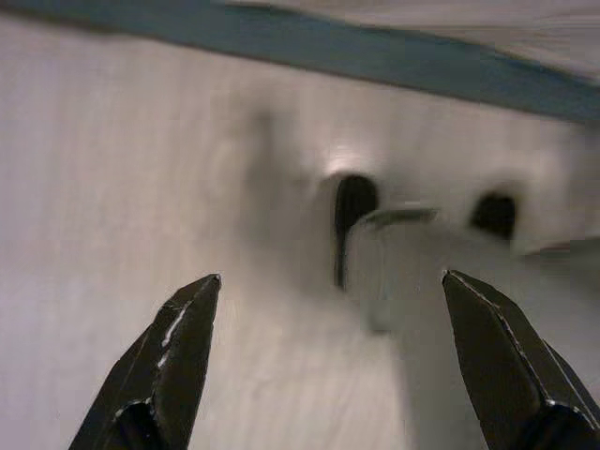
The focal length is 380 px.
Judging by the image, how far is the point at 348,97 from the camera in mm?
535

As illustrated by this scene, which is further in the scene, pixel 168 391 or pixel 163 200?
pixel 163 200

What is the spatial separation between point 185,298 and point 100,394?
0.027 m

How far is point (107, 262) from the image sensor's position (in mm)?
576

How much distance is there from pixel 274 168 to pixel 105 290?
32.0 centimetres

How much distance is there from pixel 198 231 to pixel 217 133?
14.6cm

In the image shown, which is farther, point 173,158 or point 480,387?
point 173,158

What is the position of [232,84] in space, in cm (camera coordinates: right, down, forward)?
(-9.8, -19.3, 52.8)

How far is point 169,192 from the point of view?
55.8cm

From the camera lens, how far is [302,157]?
0.556 metres

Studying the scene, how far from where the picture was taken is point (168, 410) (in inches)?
2.94

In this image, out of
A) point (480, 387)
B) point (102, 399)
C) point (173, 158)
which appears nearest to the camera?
point (102, 399)

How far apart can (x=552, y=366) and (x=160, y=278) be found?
1.880 feet

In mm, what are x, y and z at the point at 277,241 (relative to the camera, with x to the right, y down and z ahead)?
(-39, 26, 580)

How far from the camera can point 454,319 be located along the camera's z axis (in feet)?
0.352

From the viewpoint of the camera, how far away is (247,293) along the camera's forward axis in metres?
0.599

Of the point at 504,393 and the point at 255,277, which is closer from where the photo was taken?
the point at 504,393

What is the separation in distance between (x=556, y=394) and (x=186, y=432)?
7.4 cm

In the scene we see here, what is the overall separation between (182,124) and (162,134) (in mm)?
32

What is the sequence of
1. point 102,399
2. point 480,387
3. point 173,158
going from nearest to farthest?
point 102,399 < point 480,387 < point 173,158

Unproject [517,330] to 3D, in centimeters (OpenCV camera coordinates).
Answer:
(4.6, 2.3, 8.1)

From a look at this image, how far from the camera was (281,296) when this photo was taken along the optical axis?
1.970 feet

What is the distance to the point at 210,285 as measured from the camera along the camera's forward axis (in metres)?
0.104
